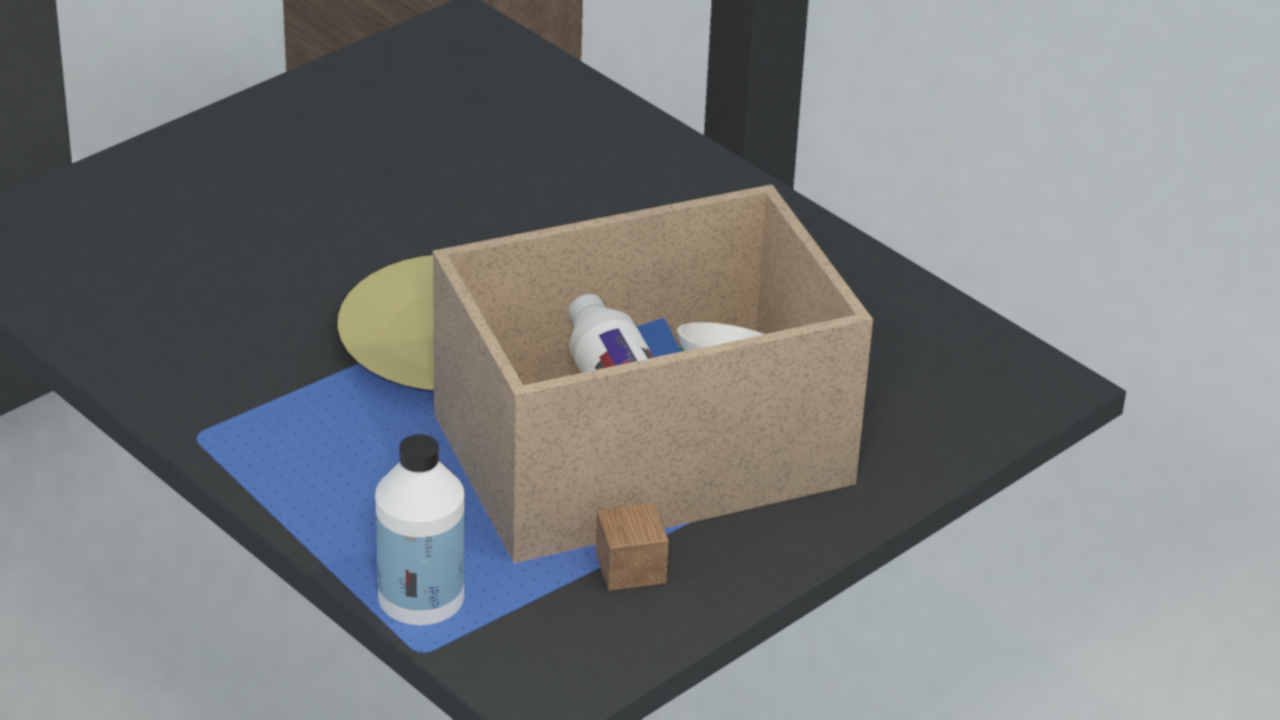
### Depth of the bottle seen at <420, 536> from the viewer, in feet?
Around 7.3 feet.

### Depth of the point at <1060, 74> from the viewer, in feet?
Around 15.1 feet.

### Depth of the cube seen at <631, 546> from the viewer, in feet?
Around 7.6 feet.

